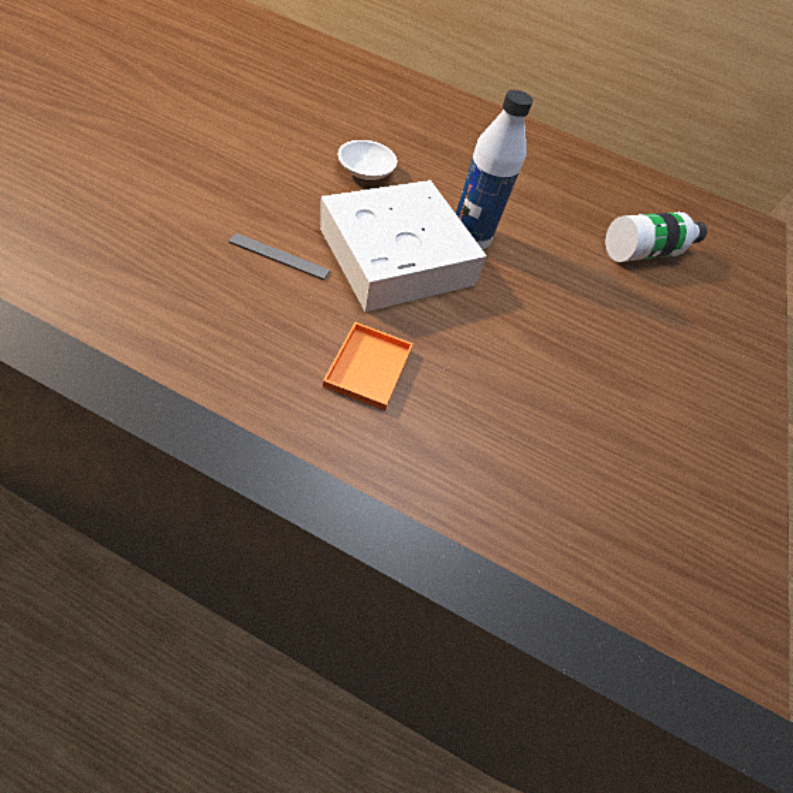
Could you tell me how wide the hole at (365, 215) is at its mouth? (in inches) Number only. 1
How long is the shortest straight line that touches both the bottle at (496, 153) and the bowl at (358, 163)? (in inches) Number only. 5
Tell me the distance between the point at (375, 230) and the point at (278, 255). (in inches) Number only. 5
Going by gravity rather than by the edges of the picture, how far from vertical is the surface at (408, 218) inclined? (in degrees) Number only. 90
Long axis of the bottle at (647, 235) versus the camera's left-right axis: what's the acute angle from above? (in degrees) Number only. 17
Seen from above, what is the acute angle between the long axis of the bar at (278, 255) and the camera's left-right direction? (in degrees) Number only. 21
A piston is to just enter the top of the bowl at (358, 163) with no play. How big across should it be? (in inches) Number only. 3
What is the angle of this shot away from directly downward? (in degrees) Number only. 33
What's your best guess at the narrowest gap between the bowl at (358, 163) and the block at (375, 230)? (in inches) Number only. 2
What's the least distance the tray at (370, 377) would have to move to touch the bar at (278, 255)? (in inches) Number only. 3
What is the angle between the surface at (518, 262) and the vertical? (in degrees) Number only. 90
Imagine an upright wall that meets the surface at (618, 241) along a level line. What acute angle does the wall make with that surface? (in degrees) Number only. 0
